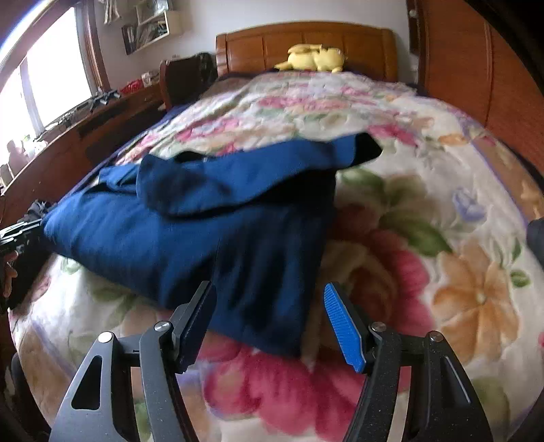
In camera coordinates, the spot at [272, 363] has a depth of 13.1 cm.
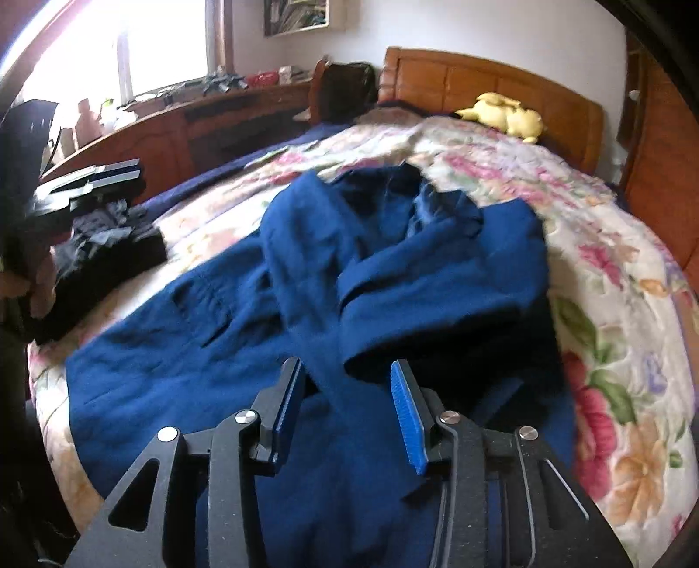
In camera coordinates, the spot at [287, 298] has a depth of 25.9 cm.
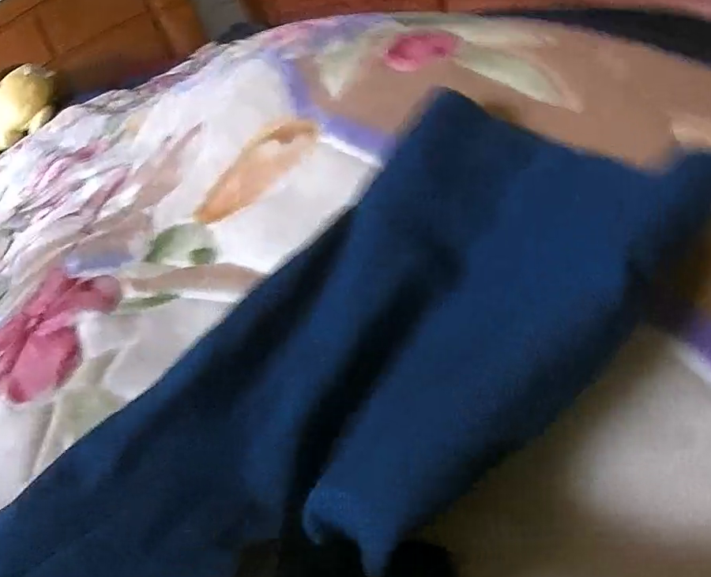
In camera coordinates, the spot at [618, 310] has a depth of 11.2 cm.
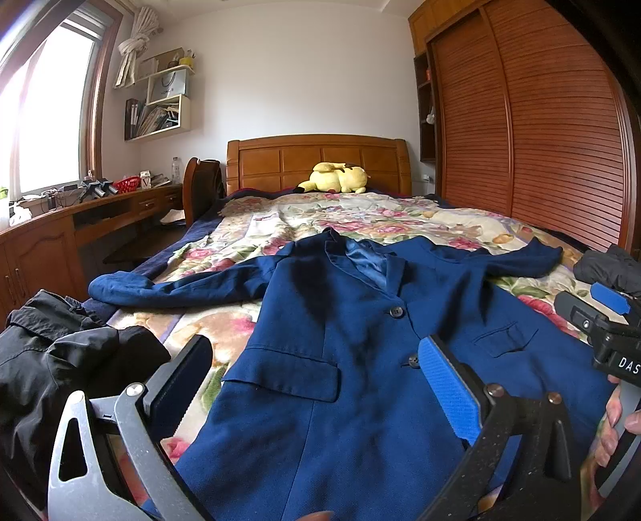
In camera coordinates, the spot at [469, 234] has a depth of 78.2 cm.
